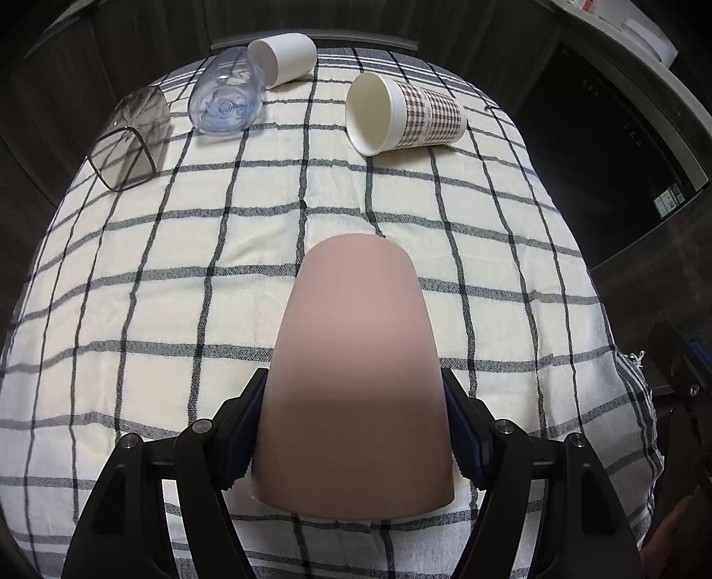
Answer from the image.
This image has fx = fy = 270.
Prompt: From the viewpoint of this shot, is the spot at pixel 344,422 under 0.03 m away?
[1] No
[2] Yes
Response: [1]

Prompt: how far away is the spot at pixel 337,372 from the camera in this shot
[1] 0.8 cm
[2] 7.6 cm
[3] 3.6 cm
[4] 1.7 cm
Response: [2]

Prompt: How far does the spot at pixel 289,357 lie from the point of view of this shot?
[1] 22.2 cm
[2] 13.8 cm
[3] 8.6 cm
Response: [3]

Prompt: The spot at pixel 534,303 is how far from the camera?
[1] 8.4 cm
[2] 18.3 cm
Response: [2]

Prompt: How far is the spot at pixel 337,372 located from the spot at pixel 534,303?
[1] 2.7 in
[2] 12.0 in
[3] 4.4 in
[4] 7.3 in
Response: [4]

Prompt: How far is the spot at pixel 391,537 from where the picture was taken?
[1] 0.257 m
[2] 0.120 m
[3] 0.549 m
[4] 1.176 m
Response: [2]

